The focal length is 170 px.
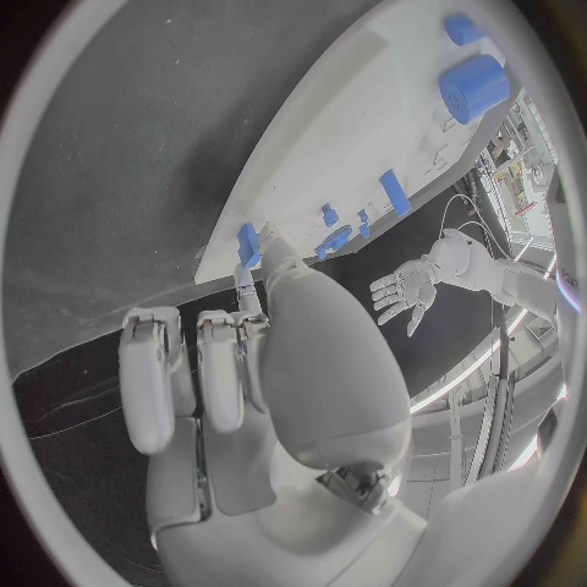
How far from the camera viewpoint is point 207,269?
0.564ft

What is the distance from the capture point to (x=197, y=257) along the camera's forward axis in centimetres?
15.0

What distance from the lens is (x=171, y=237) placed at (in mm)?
107

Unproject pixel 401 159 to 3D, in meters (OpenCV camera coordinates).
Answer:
(0.116, -0.109, 0.124)

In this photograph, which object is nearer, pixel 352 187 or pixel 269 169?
pixel 269 169

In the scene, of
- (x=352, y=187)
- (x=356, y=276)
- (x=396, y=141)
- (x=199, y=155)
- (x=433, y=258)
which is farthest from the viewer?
(x=356, y=276)

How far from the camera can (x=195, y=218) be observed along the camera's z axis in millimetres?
106

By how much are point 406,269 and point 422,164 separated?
0.787ft

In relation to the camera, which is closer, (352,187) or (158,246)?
(158,246)

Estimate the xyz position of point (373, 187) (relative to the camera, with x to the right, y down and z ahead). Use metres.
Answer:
(0.095, -0.094, 0.155)

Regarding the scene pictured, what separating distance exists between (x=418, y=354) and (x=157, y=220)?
1.370 meters

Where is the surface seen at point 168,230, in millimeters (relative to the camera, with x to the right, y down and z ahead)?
(-87, -37, 98)

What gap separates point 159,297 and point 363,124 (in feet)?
0.786

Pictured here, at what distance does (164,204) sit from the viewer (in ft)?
0.260

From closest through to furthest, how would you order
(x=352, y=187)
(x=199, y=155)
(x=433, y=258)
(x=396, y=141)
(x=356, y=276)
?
(x=199, y=155), (x=396, y=141), (x=352, y=187), (x=433, y=258), (x=356, y=276)

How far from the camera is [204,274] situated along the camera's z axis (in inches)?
7.04

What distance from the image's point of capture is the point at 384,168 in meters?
0.124

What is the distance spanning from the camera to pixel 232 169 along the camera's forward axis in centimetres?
8.9

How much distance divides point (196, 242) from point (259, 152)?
88 millimetres

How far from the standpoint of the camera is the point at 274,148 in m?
0.075

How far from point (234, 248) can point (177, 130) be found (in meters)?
0.118

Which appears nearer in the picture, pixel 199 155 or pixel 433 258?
pixel 199 155

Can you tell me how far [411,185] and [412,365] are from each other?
3.756ft
